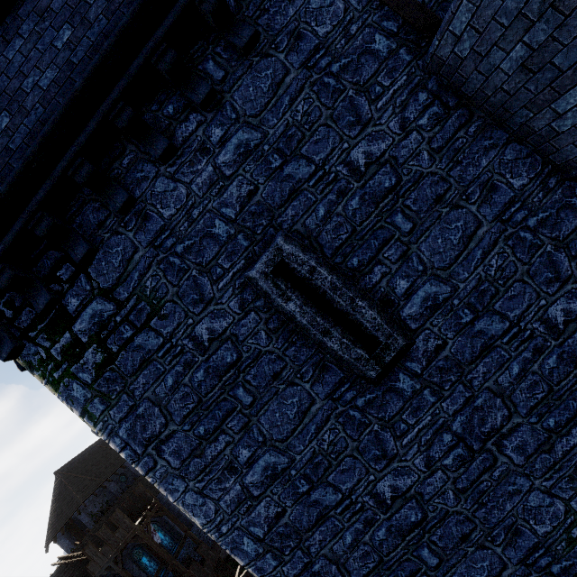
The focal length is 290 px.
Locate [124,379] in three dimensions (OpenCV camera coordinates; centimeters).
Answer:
(-259, 144, 457)

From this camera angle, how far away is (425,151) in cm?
412

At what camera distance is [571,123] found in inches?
133

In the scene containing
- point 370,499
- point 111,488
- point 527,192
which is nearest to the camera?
point 527,192

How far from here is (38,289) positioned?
4527mm

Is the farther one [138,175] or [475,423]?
[138,175]

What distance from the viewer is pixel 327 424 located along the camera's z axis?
4.33m

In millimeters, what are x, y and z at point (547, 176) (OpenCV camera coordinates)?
(3597, -1558, 4004)

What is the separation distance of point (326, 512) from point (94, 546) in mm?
32758

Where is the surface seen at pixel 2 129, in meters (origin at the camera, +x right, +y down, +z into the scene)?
(-4.09, -2.28, 4.12)

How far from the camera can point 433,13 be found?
388 cm

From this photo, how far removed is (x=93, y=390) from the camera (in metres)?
4.62

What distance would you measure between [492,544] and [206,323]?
529 cm

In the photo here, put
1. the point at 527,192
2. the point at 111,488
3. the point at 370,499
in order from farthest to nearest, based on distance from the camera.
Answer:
the point at 111,488, the point at 370,499, the point at 527,192

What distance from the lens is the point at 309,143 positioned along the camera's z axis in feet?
14.0

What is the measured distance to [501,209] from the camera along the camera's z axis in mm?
4062

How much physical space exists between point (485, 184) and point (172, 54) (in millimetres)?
4752

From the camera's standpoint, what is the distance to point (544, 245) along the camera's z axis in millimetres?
4027

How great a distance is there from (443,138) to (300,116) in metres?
2.06

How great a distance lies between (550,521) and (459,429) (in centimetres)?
179

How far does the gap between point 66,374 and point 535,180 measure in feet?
25.0

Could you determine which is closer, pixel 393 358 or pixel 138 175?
pixel 393 358
